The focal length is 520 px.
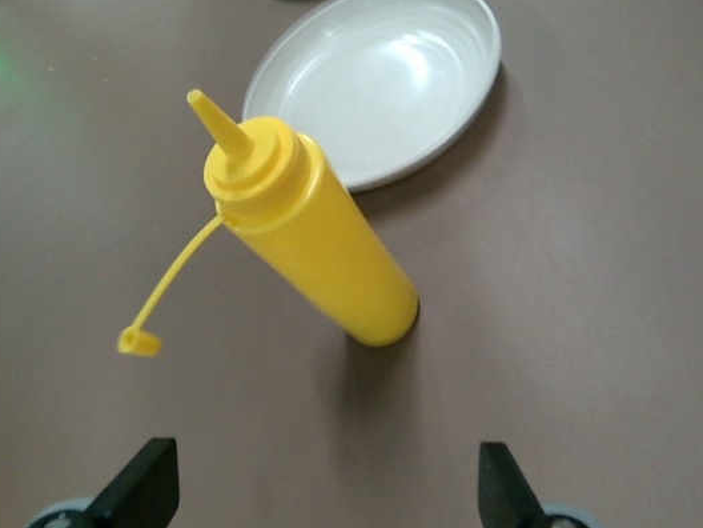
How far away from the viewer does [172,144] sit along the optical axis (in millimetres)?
467

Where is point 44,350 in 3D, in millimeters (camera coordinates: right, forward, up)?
(-237, 403, -67)

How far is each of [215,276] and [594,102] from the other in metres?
0.279

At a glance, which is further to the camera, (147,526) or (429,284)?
(429,284)

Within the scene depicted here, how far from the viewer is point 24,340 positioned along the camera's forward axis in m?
0.417

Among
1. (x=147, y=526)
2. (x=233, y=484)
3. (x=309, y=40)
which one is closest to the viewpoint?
(x=147, y=526)

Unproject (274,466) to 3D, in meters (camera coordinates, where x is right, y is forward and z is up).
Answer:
(-0.042, 0.285, -0.112)

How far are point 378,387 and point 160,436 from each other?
0.480 ft

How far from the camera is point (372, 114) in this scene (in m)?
0.379

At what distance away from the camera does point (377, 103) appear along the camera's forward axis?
383mm

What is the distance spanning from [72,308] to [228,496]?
219 mm

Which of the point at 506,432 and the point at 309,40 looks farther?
the point at 309,40

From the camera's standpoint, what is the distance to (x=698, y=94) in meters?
0.294

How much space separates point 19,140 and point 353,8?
409mm

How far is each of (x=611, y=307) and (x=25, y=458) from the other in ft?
1.268

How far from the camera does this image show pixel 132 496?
12.3 centimetres

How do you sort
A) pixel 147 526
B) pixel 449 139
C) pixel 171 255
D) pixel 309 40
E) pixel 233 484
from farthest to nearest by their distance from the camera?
pixel 309 40 → pixel 171 255 → pixel 449 139 → pixel 233 484 → pixel 147 526

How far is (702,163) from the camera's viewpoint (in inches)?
10.77

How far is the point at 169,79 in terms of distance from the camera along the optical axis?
1.716 feet

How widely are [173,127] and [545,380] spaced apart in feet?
1.286

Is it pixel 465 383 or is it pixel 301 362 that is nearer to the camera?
pixel 465 383

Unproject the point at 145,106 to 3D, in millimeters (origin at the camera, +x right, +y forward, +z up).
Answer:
(-204, 516, 157)

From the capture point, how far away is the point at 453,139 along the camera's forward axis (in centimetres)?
32.8
